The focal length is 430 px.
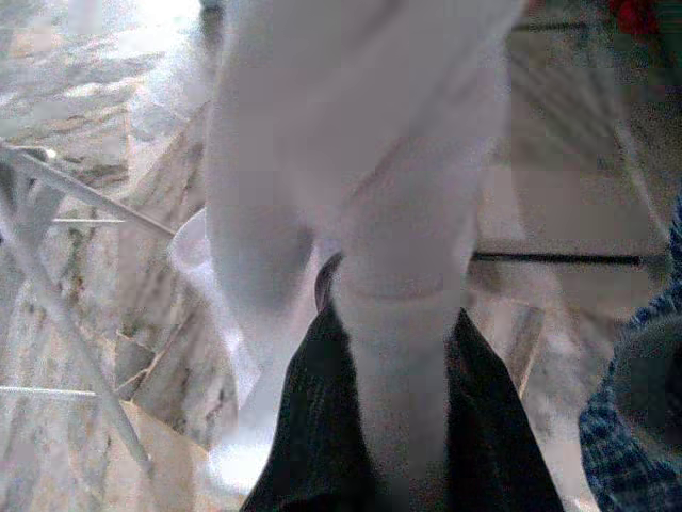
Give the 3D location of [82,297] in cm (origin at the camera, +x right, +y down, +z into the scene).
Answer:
(-50.8, 9.0, 84.4)

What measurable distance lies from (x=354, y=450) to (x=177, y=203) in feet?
3.131

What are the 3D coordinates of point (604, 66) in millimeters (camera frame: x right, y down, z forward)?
(561, -392, 909)

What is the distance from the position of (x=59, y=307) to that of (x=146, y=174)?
1.765ft

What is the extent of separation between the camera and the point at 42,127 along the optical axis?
1.077m

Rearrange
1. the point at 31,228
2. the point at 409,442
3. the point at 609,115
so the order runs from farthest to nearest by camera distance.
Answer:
the point at 609,115, the point at 31,228, the point at 409,442

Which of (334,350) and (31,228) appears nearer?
(334,350)

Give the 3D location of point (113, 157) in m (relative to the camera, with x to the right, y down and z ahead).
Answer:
(-0.534, -0.220, 1.007)

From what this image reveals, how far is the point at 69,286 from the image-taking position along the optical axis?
2.806 ft

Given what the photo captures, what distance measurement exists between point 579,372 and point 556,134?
0.465m

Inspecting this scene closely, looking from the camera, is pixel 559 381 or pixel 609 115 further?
pixel 609 115

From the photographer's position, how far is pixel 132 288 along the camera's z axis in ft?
2.781

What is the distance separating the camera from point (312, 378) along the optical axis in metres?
0.061

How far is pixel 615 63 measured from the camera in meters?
0.906

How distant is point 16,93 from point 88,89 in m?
0.210

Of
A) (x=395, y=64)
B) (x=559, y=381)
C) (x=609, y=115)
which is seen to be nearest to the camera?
(x=395, y=64)

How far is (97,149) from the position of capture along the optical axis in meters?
1.022

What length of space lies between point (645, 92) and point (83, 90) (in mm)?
1311

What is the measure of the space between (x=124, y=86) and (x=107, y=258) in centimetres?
49.7

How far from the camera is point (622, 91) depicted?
880 millimetres

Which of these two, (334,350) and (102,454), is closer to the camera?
(334,350)

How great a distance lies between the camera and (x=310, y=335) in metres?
0.069

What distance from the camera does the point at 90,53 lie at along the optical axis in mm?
1165
